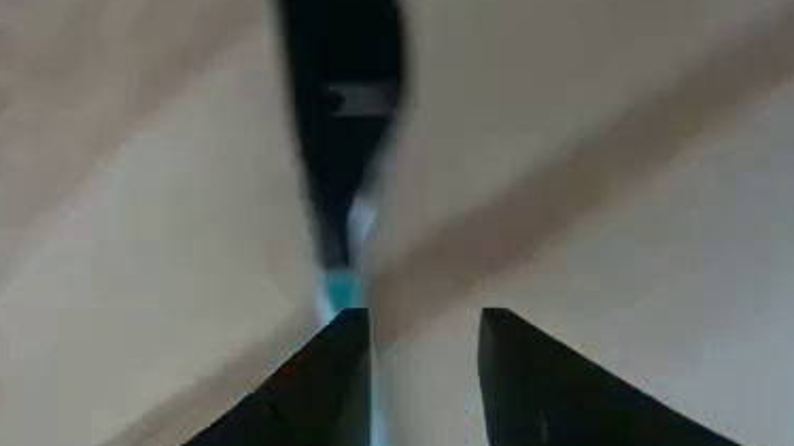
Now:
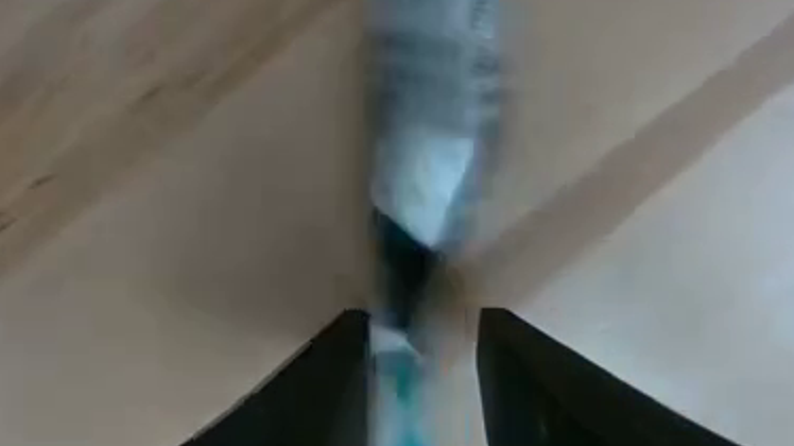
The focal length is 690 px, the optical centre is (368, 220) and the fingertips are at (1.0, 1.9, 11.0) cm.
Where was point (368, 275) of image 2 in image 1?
[312, 247]
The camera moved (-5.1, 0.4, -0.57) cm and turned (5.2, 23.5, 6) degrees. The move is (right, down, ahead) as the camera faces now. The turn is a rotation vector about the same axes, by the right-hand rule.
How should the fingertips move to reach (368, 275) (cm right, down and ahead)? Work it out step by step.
In image 1: (312, 247)
Lens distortion: small
Corrected for the turn = (312, 247) rotated by (-5.2, -23.5, -6) degrees = (5, 342)
Shift in x = 5 − 368 = -363 px
Pixels from centre = 5 − 368 = -363 px
Depth = (focal length × move right − pixels from centre × move ahead) ÷ shift = (690 × (-5.1) − (-363) × (-0.57)) ÷ (-363) = (-3519 − 206.91) ÷ (-363) = -3725.91 ÷ (-363) = 10.3 cm
Right of the camera = (x − centre x) × depth ÷ focal length = (368 − 368) × 10.3 ÷ 690 = 0.0 cm
Down from the camera = (y − centre y) × depth ÷ focal length = (275 − 220) × 10.3 ÷ 690 = 0.8 cm
Offset = (right, down, depth) − fingertips = (0.0, 0.8, 10.3) − (1.0, 1.9, 11.0) = (-1.0, -1.1, -0.7) cm
Between the fingers? maybe
